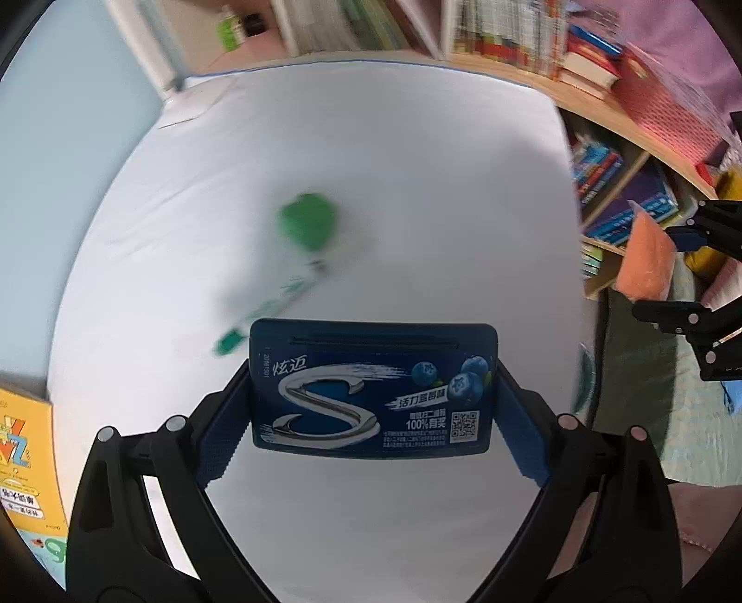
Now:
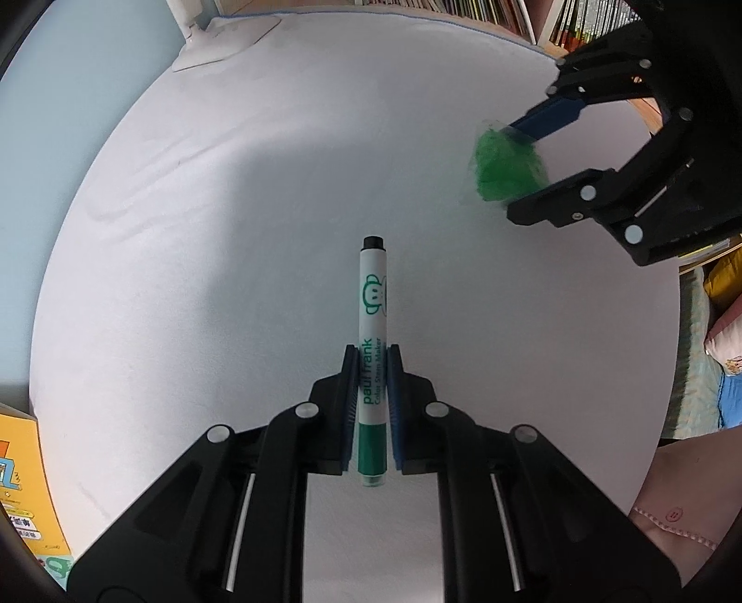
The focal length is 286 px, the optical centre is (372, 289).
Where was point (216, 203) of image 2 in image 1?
[193, 226]
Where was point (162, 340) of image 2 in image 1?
[155, 324]
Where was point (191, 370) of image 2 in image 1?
[174, 342]
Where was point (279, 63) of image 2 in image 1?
[236, 117]
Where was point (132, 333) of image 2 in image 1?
[133, 323]
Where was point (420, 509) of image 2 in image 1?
hidden
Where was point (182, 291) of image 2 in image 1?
[169, 288]
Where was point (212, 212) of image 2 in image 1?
[189, 233]
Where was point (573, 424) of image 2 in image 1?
hidden
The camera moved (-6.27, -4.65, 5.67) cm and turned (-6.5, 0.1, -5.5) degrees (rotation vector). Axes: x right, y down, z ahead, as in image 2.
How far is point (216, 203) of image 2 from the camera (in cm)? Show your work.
In image 1: (193, 226)
Lens distortion: too large to triangulate
Estimated depth ≈ 17.7 cm
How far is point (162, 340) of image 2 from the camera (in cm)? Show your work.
In image 1: (155, 324)
Lens distortion: too large to triangulate
Estimated depth ≈ 15.7 cm
